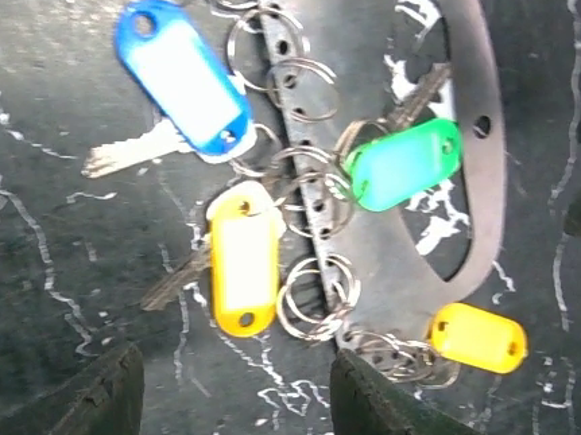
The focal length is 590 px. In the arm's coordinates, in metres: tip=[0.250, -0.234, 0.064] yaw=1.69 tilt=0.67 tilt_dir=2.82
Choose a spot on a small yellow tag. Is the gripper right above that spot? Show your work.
Small yellow tag: pixel (477, 338)
Where the gripper would land: (189, 303)
Gap right in the image ≈ 0.115 m
Gap up in the image ≈ -0.024 m
Image right, in the arm's axes = (cos(yaw), sin(yaw)) = (cos(1.69), sin(1.69)) = (-0.119, 0.993)
Image up, in the arm's axes = (-sin(yaw), cos(yaw)) = (-0.993, -0.119)
Move = gap right * image right + gap up * image up = 0.115 * (-0.119, 0.993) + (-0.024) * (-0.993, -0.119) = (0.010, 0.117) m
New position = tip + move = (0.250, -0.234) + (0.010, 0.117) = (0.260, -0.117) m
Length of the move = sqrt(0.010^2 + 0.117^2) = 0.117 m
Lined up (within 0.02 m)? 0.117 >= 0.02, so no
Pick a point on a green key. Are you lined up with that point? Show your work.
Green key: pixel (398, 166)
Where the gripper would land: (189, 303)
Gap right in the image ≈ 0.070 m
Gap up in the image ≈ 0.044 m
Image right, in the arm's axes = (cos(yaw), sin(yaw)) = (cos(1.69), sin(1.69)) = (-0.119, 0.993)
Image up, in the arm's axes = (-sin(yaw), cos(yaw)) = (-0.993, -0.119)
Move = gap right * image right + gap up * image up = 0.070 * (-0.119, 0.993) + 0.044 * (-0.993, -0.119) = (-0.052, 0.064) m
New position = tip + move = (0.250, -0.234) + (-0.052, 0.064) = (0.198, -0.170) m
Length of the move = sqrt((-0.052)^2 + 0.064^2) = 0.082 m
Lined up (within 0.02 m)? 0.082 >= 0.02, so no
